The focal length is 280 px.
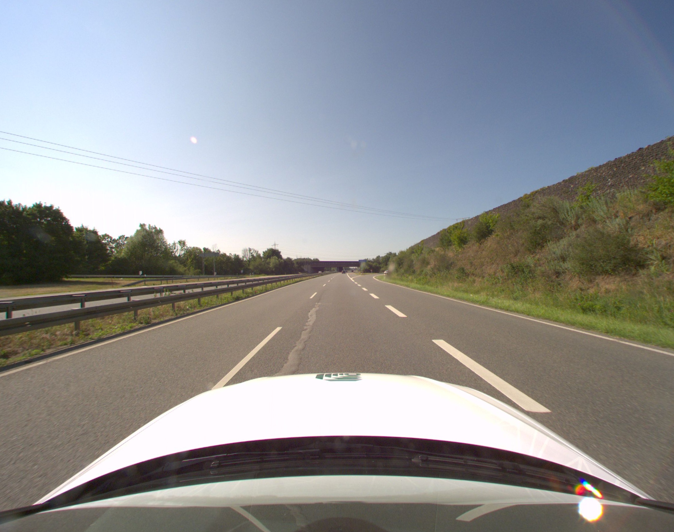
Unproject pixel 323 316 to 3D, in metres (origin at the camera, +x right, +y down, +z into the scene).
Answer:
(-0.48, 1.67, 9.29)

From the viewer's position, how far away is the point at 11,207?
33649mm

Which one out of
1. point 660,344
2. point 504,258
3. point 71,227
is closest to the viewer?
point 660,344

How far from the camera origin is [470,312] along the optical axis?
32.8 feet

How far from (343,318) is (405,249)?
54.0 m

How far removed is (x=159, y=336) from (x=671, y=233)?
16.6 meters

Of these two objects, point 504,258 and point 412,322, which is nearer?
point 412,322

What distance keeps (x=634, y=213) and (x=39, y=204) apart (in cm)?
5776

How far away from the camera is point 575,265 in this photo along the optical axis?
12.2m

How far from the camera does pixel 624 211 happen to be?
12.6 m

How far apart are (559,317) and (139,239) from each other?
2946 inches

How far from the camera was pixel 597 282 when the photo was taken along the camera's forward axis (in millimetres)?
11370

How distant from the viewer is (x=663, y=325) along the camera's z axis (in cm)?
760

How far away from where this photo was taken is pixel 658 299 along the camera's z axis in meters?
8.50

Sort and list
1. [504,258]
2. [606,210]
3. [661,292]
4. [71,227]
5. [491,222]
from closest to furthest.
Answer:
[661,292] < [606,210] < [504,258] < [491,222] < [71,227]

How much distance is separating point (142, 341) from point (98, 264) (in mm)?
71961

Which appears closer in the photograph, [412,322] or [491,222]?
[412,322]

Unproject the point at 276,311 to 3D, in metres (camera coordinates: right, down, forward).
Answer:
(-2.32, 1.71, 10.48)

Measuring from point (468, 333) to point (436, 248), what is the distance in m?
36.1

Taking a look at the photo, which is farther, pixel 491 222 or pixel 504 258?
pixel 491 222

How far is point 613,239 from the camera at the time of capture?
10485 millimetres

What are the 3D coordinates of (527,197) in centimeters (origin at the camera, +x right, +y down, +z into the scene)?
(1491, -533, 2183)

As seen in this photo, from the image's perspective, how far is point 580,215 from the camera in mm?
14394
